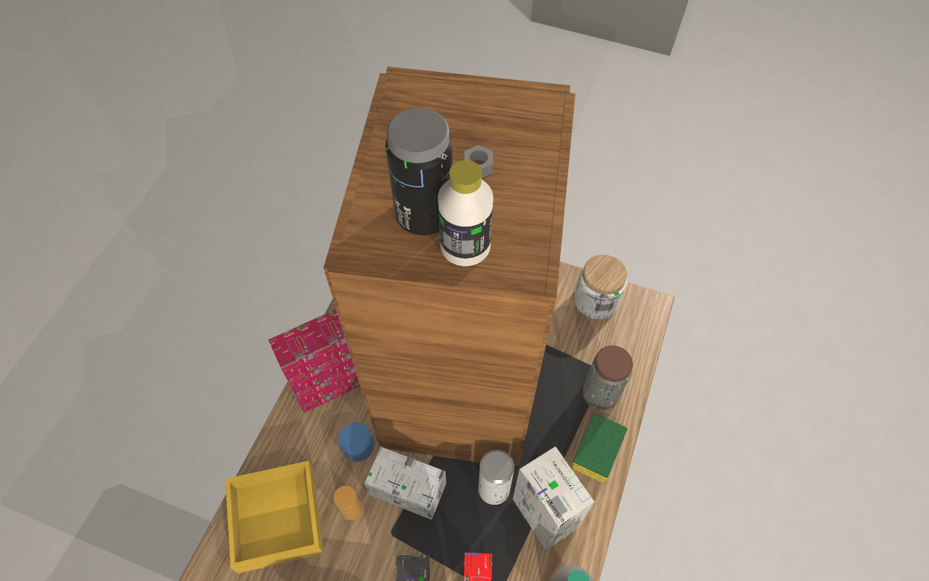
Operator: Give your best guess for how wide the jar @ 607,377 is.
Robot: 6.3cm
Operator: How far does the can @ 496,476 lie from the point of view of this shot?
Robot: 109.0cm
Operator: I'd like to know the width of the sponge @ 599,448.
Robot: 6.1cm
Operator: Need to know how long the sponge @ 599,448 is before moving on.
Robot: 10.2cm
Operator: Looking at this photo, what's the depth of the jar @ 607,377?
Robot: 117.0cm
